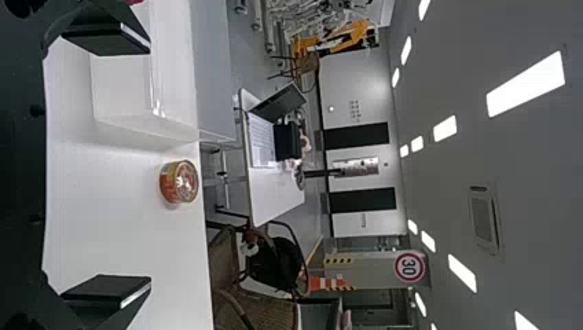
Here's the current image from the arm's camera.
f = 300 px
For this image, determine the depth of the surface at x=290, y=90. about 1.307 metres
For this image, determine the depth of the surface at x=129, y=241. about 0.422 metres
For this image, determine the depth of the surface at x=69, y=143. about 0.343 metres
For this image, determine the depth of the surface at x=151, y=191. about 0.477 metres
